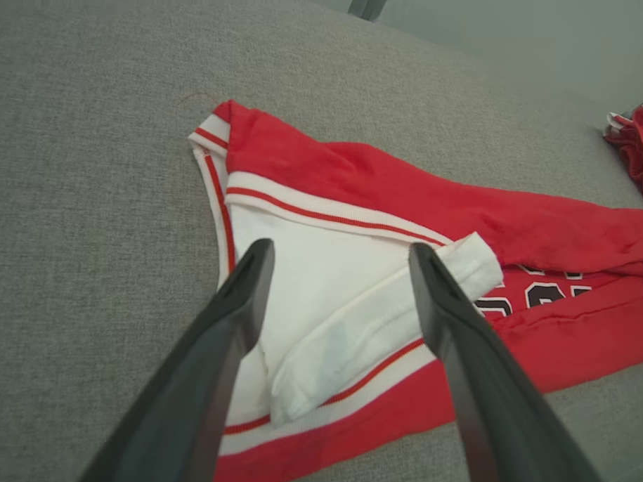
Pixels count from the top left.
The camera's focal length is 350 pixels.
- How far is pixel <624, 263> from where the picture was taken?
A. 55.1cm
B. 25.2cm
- B
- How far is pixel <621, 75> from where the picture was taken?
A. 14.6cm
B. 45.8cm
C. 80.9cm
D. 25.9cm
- C
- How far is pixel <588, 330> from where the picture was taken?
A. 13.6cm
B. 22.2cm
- B
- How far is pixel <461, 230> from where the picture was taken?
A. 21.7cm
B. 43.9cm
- A
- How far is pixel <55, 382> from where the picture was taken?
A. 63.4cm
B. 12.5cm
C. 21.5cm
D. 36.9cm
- B
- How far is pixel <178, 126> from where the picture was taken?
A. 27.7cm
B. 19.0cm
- B
